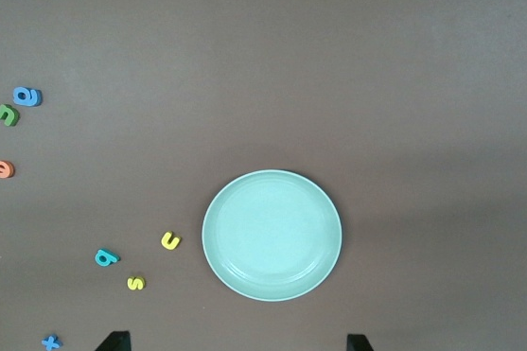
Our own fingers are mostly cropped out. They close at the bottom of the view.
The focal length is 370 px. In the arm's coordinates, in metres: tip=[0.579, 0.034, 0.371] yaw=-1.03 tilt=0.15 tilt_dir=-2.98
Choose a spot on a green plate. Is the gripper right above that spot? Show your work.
Green plate: at (272, 236)
Where the gripper would land: (269, 186)
Error right in the image ≈ 0.004 m
Error up in the image ≈ -0.075 m
Image right, in the arm's axes = (cos(yaw), sin(yaw)) = (cos(-1.03), sin(-1.03)) = (0.515, -0.857)
Image up, in the arm's axes = (-sin(yaw), cos(yaw)) = (0.857, 0.515)
Move = error right × image right + error up × image up = 0.004 × (0.515, -0.857) + (-0.075) × (0.857, 0.515) = (-0.062, -0.042) m
New position = tip + move = (0.579, 0.034) + (-0.062, -0.042) = (0.517, -0.008) m
Distance to move = √((-0.062)² + (-0.042)²) = 0.075 m
Lined up (within 0.02 m)? 0.075 ≥ 0.02, so no
